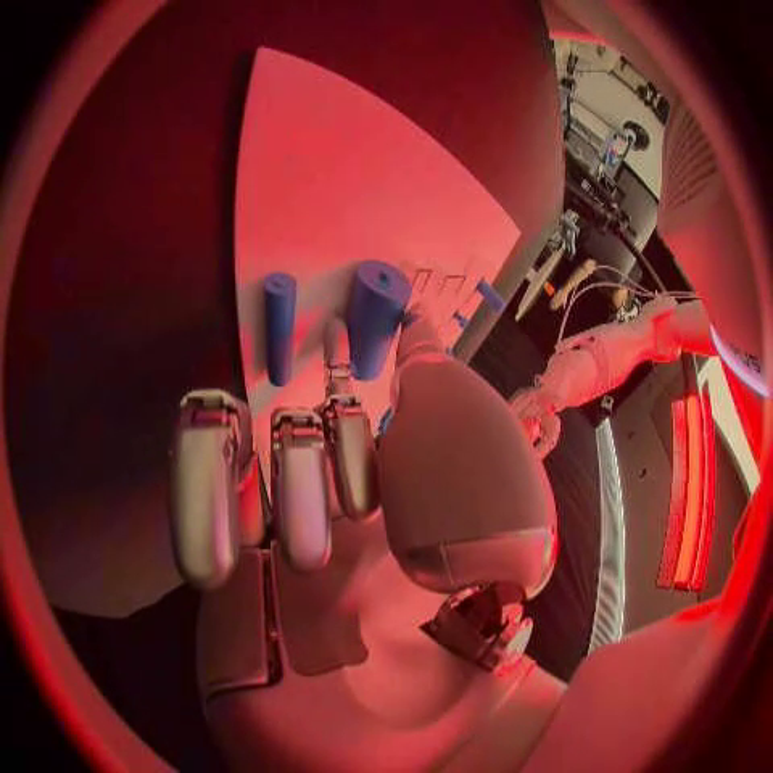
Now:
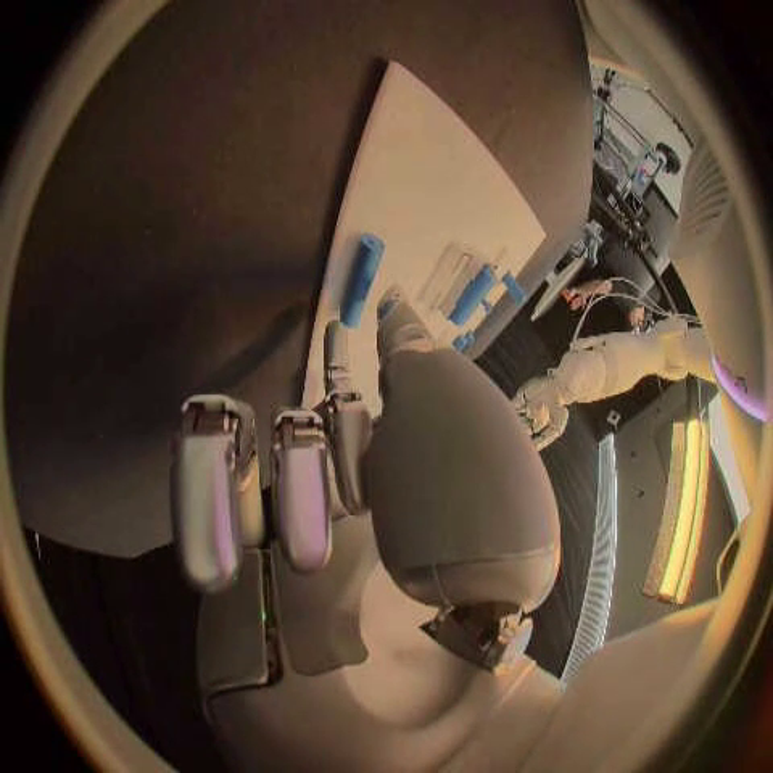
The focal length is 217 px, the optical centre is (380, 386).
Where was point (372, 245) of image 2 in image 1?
[279, 288]
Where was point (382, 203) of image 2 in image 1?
[291, 230]
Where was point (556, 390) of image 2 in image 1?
[545, 399]
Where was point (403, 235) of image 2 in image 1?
[332, 263]
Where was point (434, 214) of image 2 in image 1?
[370, 229]
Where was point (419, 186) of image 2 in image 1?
[340, 197]
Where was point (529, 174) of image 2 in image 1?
[492, 164]
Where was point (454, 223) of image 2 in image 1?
[402, 234]
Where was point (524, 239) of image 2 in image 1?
[496, 240]
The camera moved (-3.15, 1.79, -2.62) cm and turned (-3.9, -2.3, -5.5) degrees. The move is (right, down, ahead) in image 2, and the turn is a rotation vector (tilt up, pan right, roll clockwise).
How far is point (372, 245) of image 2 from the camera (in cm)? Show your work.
Same point in image 1: (279, 288)
Lens distortion: too large to triangulate
Depth by eye: about 10.8 cm
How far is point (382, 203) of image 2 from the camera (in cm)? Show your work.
Same point in image 1: (291, 230)
Lens distortion: too large to triangulate
Depth by eye: about 10.5 cm
